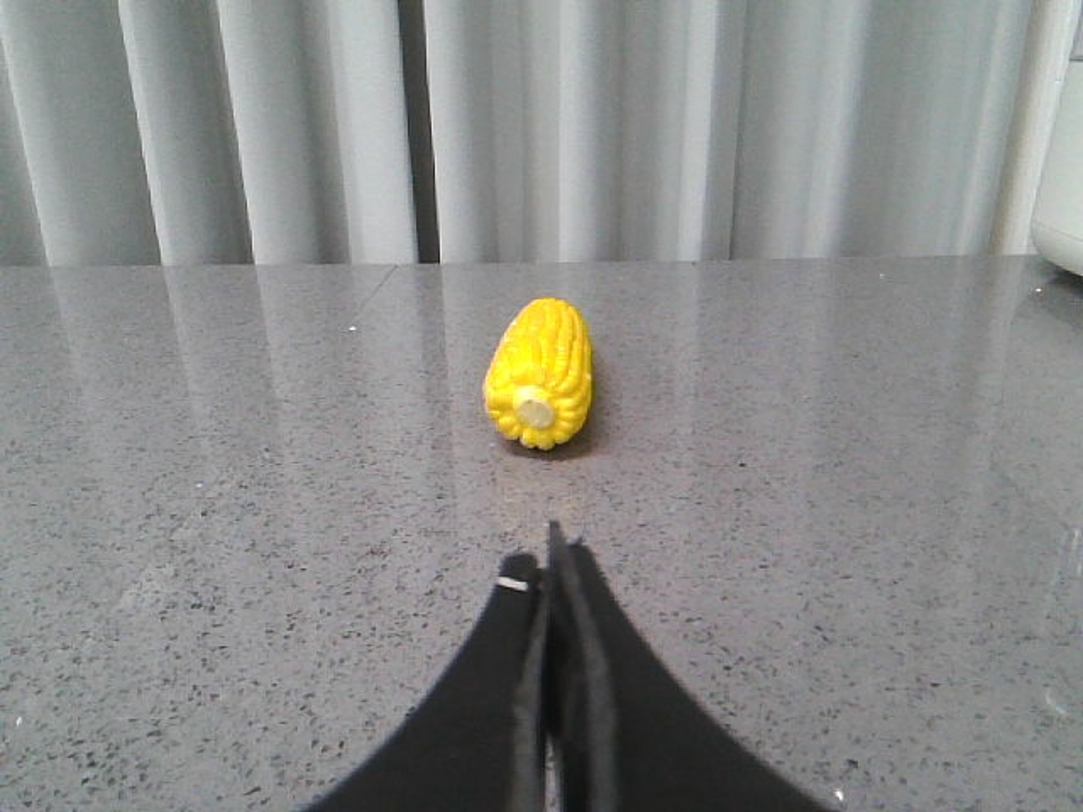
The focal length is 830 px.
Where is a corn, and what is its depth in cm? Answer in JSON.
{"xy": [538, 371], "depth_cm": 38.0}
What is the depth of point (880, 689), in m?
0.245
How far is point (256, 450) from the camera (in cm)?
40.3
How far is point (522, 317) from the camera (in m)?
0.462
